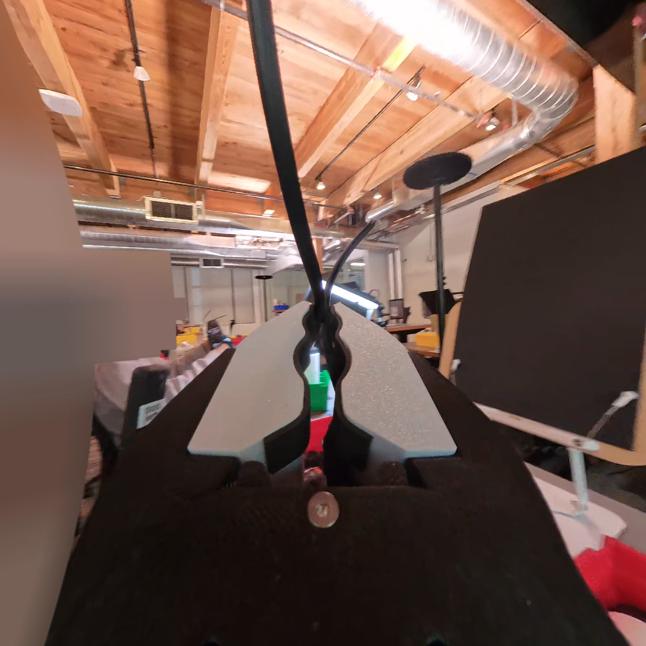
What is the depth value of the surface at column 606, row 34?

156.3 centimetres

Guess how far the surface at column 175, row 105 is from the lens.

304.6 centimetres

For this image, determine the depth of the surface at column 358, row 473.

35.6 centimetres

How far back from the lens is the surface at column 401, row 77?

278.9 centimetres

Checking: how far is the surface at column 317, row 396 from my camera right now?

94.5 centimetres

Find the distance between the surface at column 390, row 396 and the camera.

7.8 centimetres

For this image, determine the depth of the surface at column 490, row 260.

57.5 centimetres

